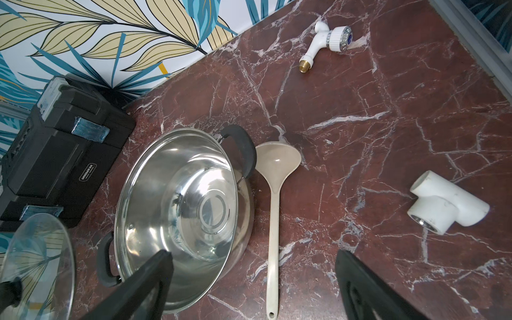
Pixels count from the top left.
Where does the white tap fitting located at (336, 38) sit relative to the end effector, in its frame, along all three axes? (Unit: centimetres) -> 15.5 cm to the right, 12.3 cm up, 32.8 cm forward
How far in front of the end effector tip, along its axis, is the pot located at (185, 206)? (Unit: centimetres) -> 26.4 cm
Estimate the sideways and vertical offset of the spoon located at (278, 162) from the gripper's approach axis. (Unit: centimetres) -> 4.7 cm to the right, 6.8 cm down
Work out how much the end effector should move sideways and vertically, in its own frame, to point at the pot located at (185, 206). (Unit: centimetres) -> 15.6 cm to the left, 19.4 cm down
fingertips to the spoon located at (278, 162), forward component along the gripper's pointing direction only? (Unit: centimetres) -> 22.9 cm
